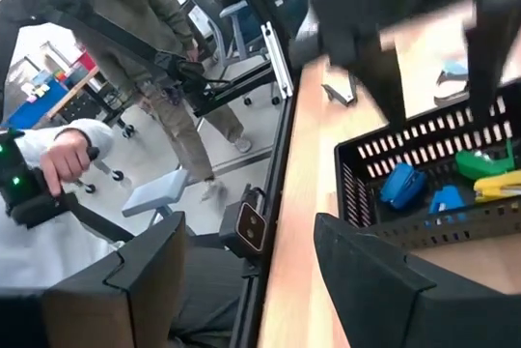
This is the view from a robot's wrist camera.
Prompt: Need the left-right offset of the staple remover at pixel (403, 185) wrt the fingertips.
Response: Right 0.149 m.

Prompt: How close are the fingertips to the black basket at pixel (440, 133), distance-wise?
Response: Approx. 0.250 m.

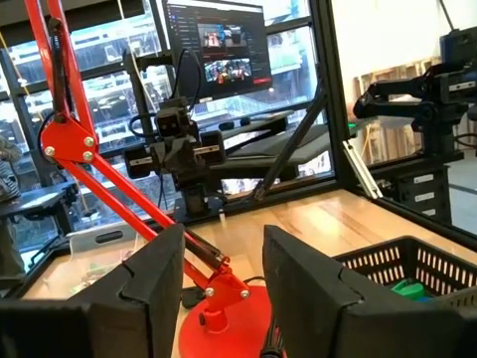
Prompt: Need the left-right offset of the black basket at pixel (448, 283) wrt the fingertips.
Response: Right 0.263 m.

